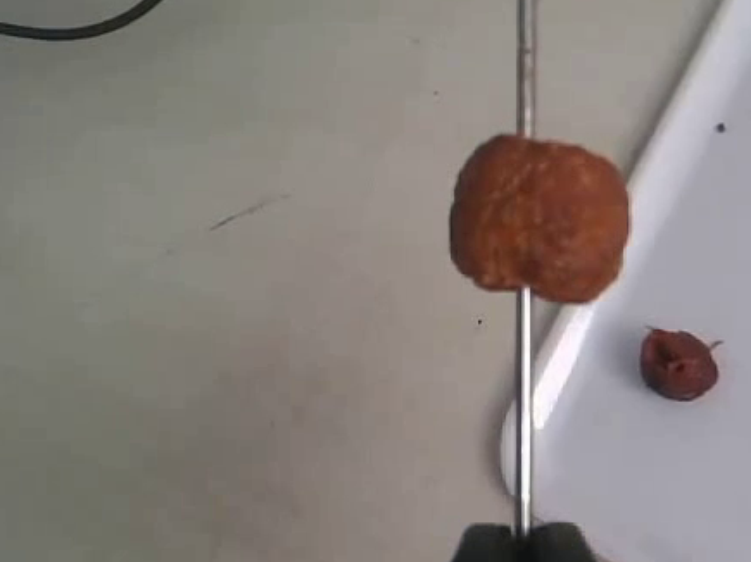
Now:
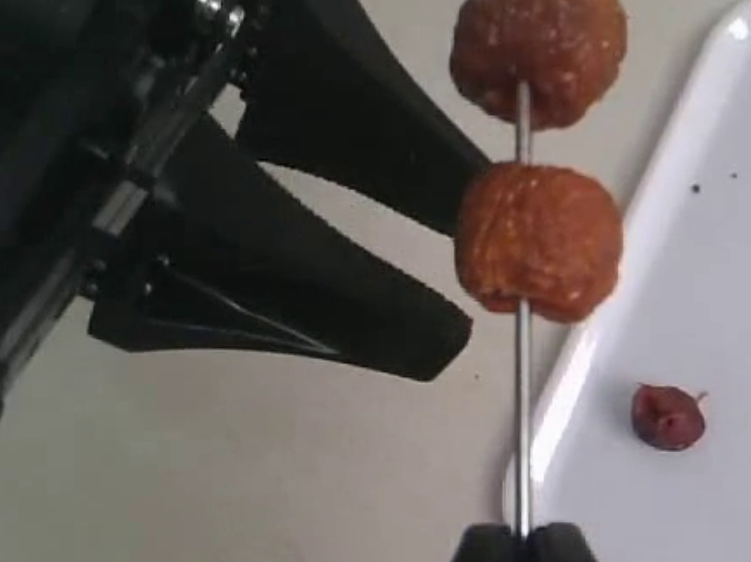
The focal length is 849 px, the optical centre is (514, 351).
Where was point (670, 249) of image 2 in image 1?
[690, 191]
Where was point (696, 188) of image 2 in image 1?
[721, 127]
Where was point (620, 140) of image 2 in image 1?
[642, 77]
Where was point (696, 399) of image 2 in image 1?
[709, 346]
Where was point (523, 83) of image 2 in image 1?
moved
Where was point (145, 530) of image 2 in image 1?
[137, 469]
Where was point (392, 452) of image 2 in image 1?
[390, 396]
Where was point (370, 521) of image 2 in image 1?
[364, 466]
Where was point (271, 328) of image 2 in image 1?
moved
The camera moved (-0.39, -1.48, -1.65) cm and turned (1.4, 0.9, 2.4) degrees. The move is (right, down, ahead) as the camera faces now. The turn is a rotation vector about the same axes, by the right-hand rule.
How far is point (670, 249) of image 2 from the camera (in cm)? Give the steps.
Same point in image 1: (690, 191)
Lens distortion: small
Corrected for the turn = (690, 191) rotated by (-1.4, -0.9, -2.4) degrees = (669, 206)
Parallax in y = 206 - 249 = -43 px
Pixels from centre = 206 - 351 = -145 px
Depth = (focal length · move down - pixels from centre · move ahead) / parallax = (849 · (-1.48) - (-145) · (-1.65)) / (-43) = (-1256.52 - 239.25) / (-43) = -1495.77 / (-43) = 34.8 cm
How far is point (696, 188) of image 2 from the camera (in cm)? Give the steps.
Same point in image 1: (721, 127)
Lens distortion: small
Corrected for the turn = (721, 127) rotated by (-1.4, -0.9, -2.4) degrees = (697, 142)
Parallax in y = 142 - 188 = -46 px
Pixels from centre = 142 - 351 = -209 px
Depth = (focal length · move down - pixels from centre · move ahead) / parallax = (849 · (-1.48) - (-209) · (-1.65)) / (-46) = (-1256.52 - 344.85) / (-46) = -1601.37 / (-46) = 34.8 cm
